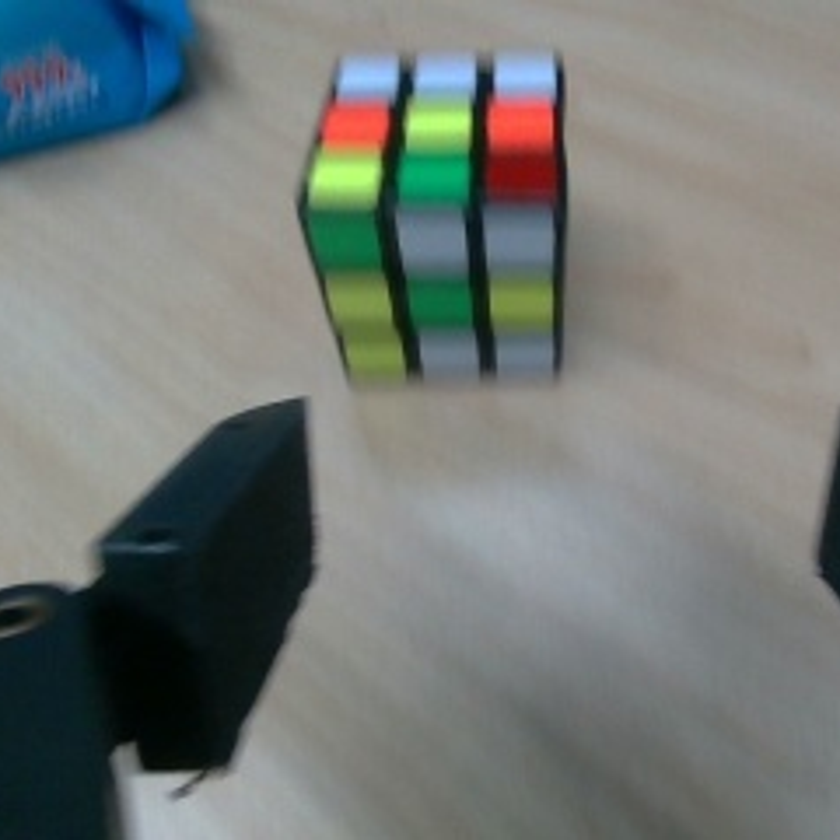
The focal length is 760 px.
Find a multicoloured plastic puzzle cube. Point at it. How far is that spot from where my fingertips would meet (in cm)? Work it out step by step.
Where the fingertips would meet: pixel (551, 477), depth ~ 11.2 cm
Multicoloured plastic puzzle cube: pixel (435, 183), depth ~ 15.4 cm
Forward = object depth - fingertip depth = 15.4 - 11.2 = 4.2 cm
Right of the fingertips ~ -2.0 cm
Down from the fingertips ~ -5.7 cm
Distance = sqrt(forward**2 + right**2 + down**2) = sqrt(4.2**2 + (-2.0)**2 + (-5.7)**2) = 7.4 cm
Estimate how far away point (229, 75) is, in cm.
28.7
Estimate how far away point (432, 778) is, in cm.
14.1
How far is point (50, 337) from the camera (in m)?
0.211
